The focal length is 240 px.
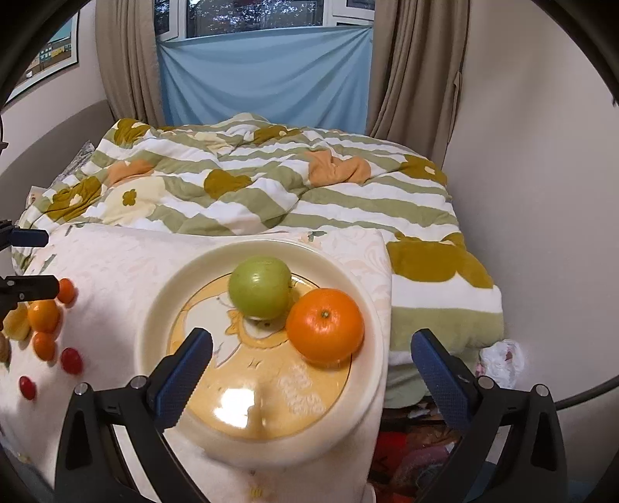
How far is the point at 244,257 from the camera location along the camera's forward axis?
23.1 cm

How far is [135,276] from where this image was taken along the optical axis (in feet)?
0.770

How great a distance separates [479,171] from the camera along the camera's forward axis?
2.211ft

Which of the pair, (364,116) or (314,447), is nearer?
(314,447)

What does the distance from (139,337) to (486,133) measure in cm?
106.3

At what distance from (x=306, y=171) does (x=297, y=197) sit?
0.298 ft

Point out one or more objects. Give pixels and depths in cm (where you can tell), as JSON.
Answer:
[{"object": "green apple", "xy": [260, 288], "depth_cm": 17.7}, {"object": "cream plate", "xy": [155, 310], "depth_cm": 17.7}, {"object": "wall", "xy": [542, 155]}, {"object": "orange", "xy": [325, 325], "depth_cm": 15.7}, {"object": "striped quilt", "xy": [271, 186], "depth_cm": 58.9}]

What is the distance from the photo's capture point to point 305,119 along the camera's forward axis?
1.217 m

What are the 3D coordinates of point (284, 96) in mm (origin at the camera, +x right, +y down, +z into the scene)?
(-147, -973, 1115)

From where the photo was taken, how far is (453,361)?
0.246 feet

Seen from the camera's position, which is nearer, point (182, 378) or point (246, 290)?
point (182, 378)

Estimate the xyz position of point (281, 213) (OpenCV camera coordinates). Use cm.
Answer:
(-7.1, -12.9, 59.0)

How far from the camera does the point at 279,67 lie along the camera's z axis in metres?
0.980

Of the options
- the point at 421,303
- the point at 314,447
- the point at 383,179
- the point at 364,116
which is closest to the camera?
the point at 314,447

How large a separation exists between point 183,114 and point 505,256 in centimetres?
185.9

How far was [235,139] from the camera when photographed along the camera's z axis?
0.892 meters

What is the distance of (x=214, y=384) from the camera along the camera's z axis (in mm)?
164

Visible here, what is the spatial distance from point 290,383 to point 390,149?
1013mm
